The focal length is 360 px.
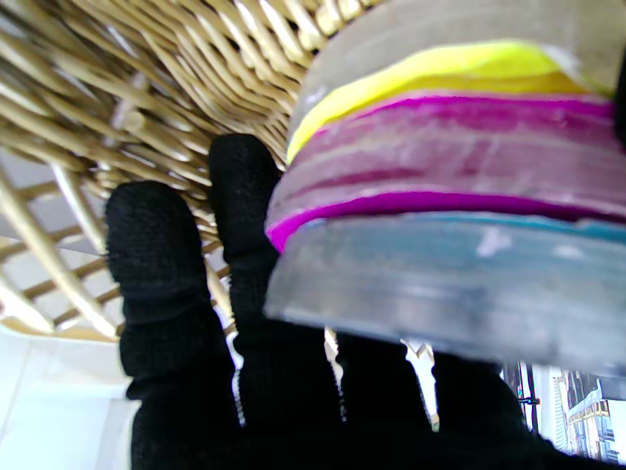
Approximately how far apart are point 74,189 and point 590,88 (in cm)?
11.5

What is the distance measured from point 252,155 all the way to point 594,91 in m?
0.074

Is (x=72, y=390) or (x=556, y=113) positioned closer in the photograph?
(x=556, y=113)

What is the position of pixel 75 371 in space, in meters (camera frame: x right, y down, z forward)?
(-0.196, 0.114, 0.326)

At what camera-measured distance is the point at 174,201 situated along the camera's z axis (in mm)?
91

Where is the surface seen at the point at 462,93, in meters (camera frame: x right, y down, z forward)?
(0.028, -0.026, 0.062)

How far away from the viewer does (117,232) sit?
3.41 inches

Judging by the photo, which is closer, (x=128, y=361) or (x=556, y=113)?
(x=556, y=113)

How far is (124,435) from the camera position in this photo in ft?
1.098

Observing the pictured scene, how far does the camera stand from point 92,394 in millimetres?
328

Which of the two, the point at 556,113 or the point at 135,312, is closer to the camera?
the point at 556,113

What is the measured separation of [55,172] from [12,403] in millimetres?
293

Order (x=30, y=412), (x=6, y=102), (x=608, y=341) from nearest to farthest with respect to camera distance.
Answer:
(x=608, y=341)
(x=6, y=102)
(x=30, y=412)

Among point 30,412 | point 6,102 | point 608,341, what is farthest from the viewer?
point 30,412

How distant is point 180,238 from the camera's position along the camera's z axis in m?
0.090

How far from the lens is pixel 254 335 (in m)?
0.096

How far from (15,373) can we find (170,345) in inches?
11.65

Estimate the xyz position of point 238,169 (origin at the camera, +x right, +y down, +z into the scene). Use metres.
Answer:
(-0.018, -0.017, 0.093)

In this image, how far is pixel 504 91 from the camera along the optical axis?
6.0 cm

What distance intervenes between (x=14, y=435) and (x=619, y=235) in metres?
0.387

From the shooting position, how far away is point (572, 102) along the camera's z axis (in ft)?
0.181

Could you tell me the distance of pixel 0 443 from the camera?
0.935ft

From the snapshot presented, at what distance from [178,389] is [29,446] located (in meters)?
0.299
